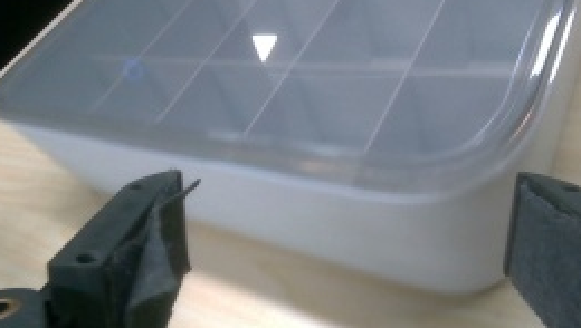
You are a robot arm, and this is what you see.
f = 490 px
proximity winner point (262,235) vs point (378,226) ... Point (378,226).
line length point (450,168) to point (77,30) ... 27.1 centimetres.
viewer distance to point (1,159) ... 41.4 centimetres.
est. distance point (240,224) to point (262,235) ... 1.3 centimetres.
